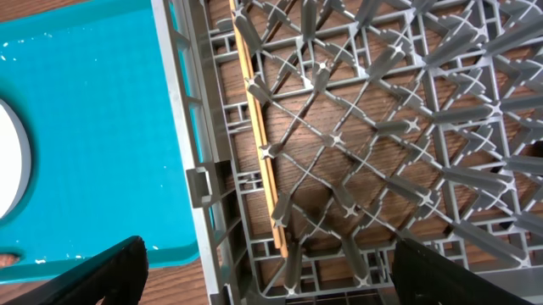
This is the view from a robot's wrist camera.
> Please estimate how far the chopsticks at (x=260, y=142) lies ahead of the gripper tips along its pointing axis. [cm] A rough figure will do.
Around 19 cm forward.
> Verify: TCP axis passes within 2.2 cm of the chopsticks at (x=260, y=142). True or false?
false
